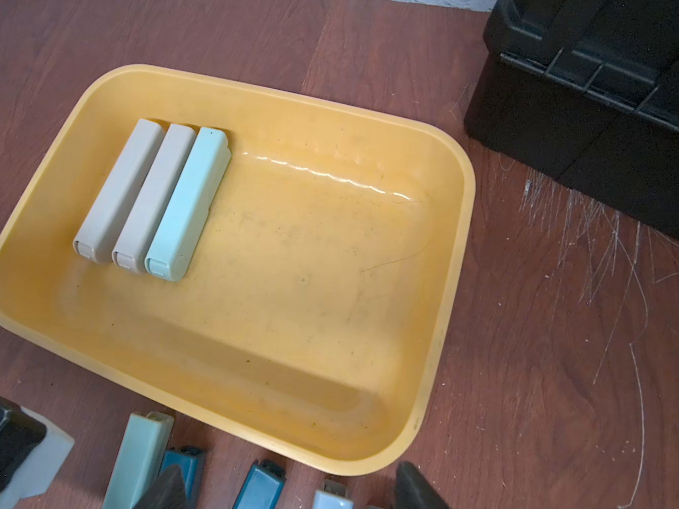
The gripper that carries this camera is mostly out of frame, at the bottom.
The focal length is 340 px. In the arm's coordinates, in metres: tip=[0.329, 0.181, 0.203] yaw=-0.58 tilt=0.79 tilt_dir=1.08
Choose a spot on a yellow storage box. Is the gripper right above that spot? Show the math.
Yellow storage box: pixel (296, 287)
Going straight down, the gripper lands at: (313, 446)
Offset right in the picture ≈ -0.017 m
Offset up in the picture ≈ 0.121 m
Picture right, in the arm's axes = (cos(yaw), sin(yaw)) = (cos(-0.58), sin(-0.58)) = (0.836, -0.548)
Picture up, in the arm's axes = (-sin(yaw), cos(yaw)) = (0.548, 0.836)
Move = offset right × picture right + offset up × picture up = -0.017 × (0.836, -0.548) + 0.121 × (0.548, 0.836) = (0.052, 0.110) m
Target = tip + move = (0.329, 0.181) + (0.052, 0.110) = (0.381, 0.291) m
Length of the move = √(0.052² + 0.110²) = 0.122 m
Lined up (within 0.02 m)? 0.122 ≥ 0.02, so no
